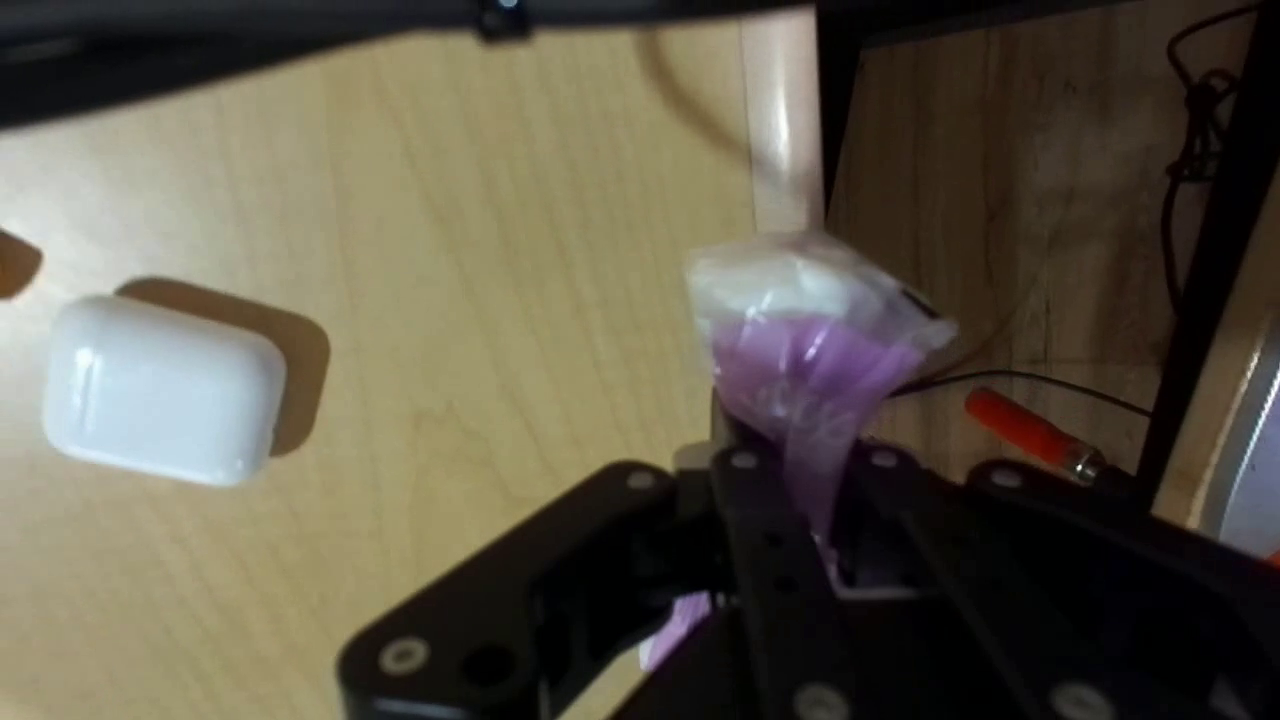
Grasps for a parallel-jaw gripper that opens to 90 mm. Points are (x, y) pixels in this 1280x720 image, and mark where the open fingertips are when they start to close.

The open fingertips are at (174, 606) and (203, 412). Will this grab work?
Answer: No

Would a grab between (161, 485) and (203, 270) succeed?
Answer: Yes

